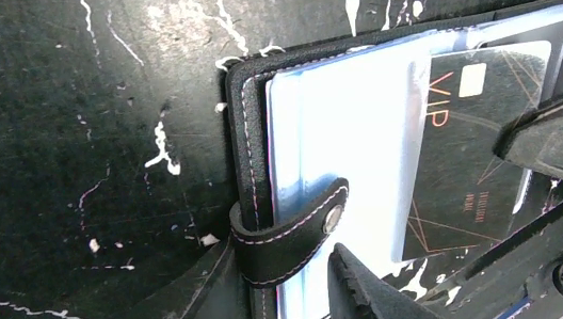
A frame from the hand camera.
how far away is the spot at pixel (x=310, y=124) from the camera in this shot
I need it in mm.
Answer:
about 134 millimetres
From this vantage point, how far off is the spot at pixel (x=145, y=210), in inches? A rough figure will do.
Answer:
about 5 inches
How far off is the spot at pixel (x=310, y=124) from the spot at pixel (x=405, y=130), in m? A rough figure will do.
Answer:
about 0.04 metres
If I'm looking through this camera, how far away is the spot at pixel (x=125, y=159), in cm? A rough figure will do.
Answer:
about 12 centimetres
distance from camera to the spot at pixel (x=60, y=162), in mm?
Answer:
about 110 millimetres
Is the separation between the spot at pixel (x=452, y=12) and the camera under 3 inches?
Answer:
no
